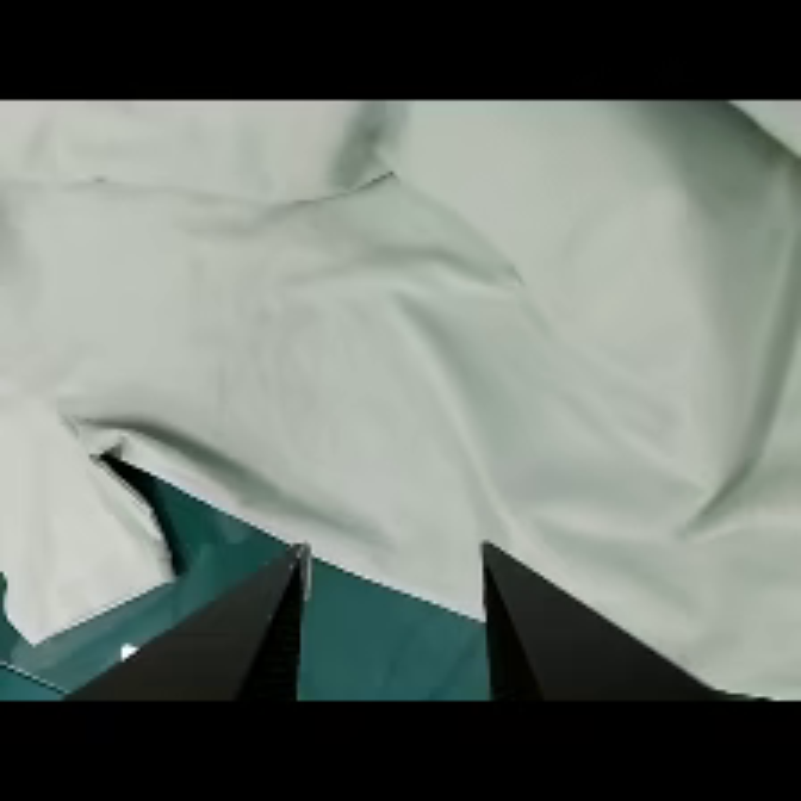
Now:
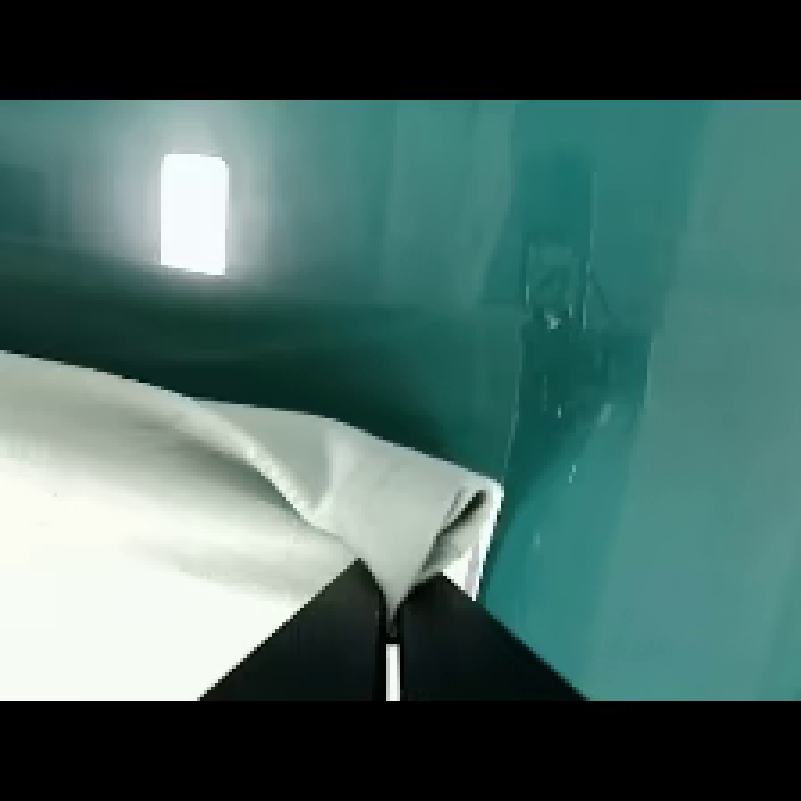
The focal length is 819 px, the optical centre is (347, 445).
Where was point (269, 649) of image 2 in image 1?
on the gripper
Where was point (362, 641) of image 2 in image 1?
on the gripper
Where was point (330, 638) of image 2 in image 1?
on the gripper
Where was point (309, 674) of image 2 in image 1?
on the gripper
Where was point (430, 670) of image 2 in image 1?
on the gripper
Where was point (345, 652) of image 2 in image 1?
on the gripper
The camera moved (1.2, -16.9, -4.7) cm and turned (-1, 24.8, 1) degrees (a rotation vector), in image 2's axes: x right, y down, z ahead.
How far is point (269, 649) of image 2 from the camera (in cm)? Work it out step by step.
In image 1: it moves with the camera, so can't triangulate
Estimated depth ≈ 11.7 cm
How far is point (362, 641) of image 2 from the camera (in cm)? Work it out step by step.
In image 1: it moves with the camera, so can't triangulate
Estimated depth ≈ 12.0 cm
